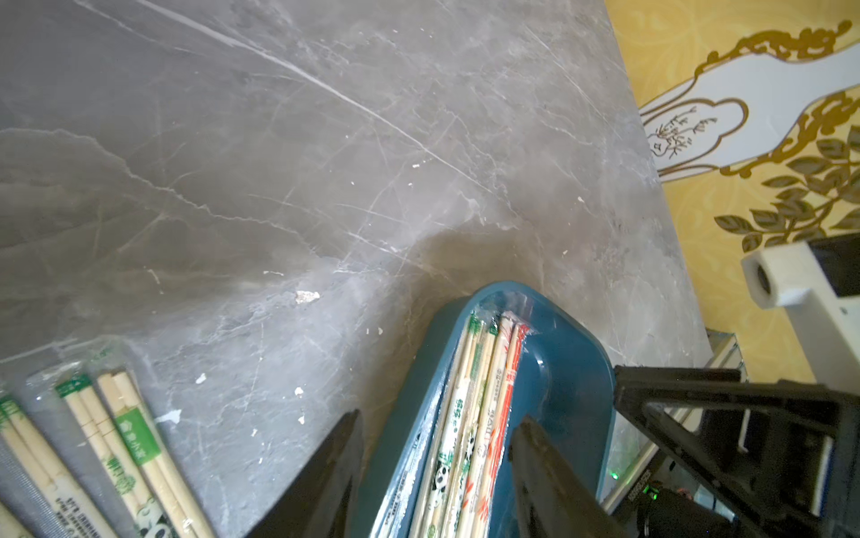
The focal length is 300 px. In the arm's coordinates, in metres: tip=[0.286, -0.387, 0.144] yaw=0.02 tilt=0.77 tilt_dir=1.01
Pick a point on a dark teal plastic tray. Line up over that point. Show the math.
Dark teal plastic tray: at (565, 379)
Where the gripper would land: (343, 366)
Error right in the picture ~ 0.189 m
Error up in the picture ~ -0.022 m
Picture right, in the arm's axes = (cos(yaw), sin(yaw)) = (cos(0.02), sin(0.02)) = (1.000, 0.020)
Picture up, in the arm's axes = (-sin(yaw), cos(yaw)) = (-0.020, 1.000)
Move = error right * picture right + error up * picture up = 0.189 * (1.000, 0.020) + (-0.022) * (-0.020, 1.000) = (0.189, -0.018) m
Target = tip + move = (0.286, -0.387) + (0.189, -0.018) = (0.475, -0.405) m
Length of the move = sqrt(0.189**2 + (-0.018)**2) = 0.190 m
Lined up before moving (within 0.02 m)? 0.190 >= 0.02, so no
